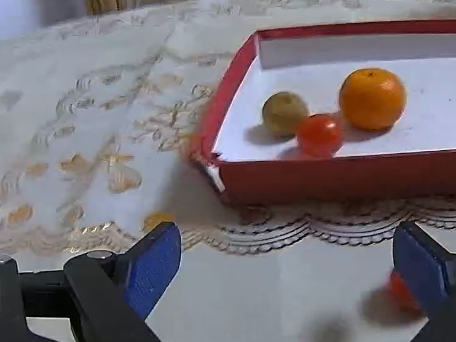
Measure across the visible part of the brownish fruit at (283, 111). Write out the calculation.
Actual size ≈ 2.9 cm
Edge pixels: (270, 132), (296, 93)
Apparent size = √((296 - 270)² + (132 - 93)²) = 47 px
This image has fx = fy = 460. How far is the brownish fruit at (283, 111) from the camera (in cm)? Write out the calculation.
Distance = focal length · actual size / apparent size = 460 · 2.9 / 47 = 28.4 cm
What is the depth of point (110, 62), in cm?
46.1
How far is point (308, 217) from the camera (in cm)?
22.8
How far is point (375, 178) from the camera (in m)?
0.220
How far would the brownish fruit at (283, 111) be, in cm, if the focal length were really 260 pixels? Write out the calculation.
Distance = focal length · actual size / apparent size = 260 · 2.9 / 47 = 16.0 cm
